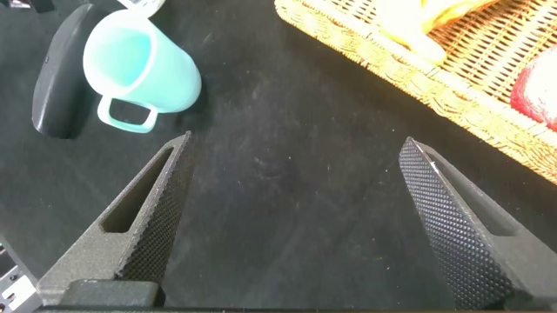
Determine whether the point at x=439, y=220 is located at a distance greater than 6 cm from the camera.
Yes
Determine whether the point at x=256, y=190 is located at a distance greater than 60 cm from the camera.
No
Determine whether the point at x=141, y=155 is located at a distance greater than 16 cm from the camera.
Yes
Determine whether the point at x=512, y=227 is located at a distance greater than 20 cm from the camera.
No
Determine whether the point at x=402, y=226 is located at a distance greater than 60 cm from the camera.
No
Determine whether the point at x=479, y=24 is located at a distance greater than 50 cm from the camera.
No
